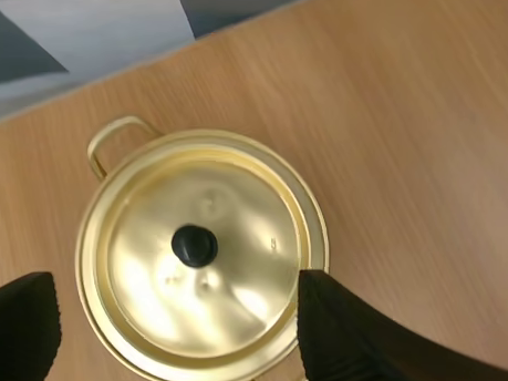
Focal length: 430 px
Estimate the knob's real width, not how big it looks in the image. Report lengths in millimeters.
Answer:
Best guess: 29 mm.
